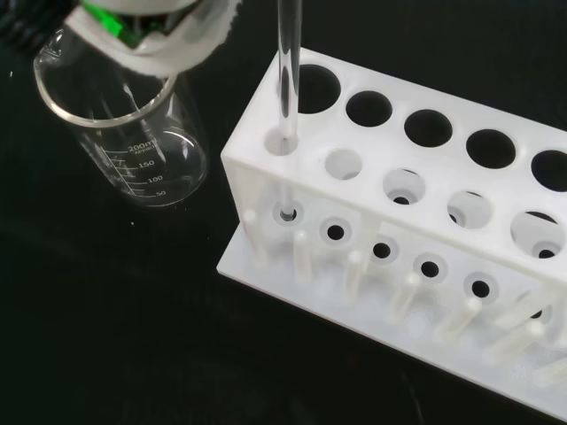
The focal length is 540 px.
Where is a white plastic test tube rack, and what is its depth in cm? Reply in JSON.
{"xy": [439, 217], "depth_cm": 22.6}
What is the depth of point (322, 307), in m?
0.298
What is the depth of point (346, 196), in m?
0.233
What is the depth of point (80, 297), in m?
0.311
